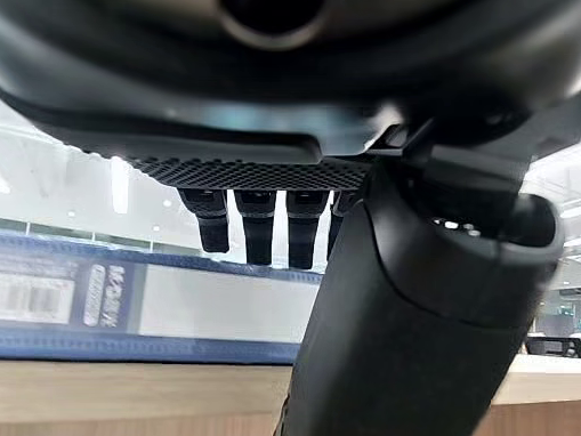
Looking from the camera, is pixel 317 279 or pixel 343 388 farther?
pixel 317 279

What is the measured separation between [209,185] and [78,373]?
69 mm

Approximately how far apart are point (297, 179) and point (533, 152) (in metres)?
0.050

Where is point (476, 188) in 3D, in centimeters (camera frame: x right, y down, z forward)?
(3.1, -0.5, 5.8)

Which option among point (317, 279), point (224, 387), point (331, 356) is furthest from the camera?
point (317, 279)

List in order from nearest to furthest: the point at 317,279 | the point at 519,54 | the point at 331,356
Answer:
the point at 519,54
the point at 331,356
the point at 317,279

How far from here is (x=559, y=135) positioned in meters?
0.058

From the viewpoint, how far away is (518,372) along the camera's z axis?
0.165 metres

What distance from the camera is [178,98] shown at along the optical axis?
0.056 meters

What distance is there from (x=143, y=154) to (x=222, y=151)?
0.053 feet

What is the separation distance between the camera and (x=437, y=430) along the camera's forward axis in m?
0.063

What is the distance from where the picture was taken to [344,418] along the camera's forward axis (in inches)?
2.71

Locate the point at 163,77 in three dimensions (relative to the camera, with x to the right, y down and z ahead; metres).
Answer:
(-0.019, -0.021, 0.054)

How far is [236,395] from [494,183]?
0.094 meters

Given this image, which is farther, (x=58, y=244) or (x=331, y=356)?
(x=58, y=244)

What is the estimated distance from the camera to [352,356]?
0.066 metres

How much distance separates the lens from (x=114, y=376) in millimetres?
102

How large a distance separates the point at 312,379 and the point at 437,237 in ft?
0.142

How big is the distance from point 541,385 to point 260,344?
14.5cm

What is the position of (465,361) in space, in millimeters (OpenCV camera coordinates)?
(30, 25, 58)

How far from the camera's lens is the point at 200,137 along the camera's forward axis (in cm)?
6.2

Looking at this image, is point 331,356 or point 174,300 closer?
point 331,356

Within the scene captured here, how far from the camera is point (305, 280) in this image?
5.66 inches
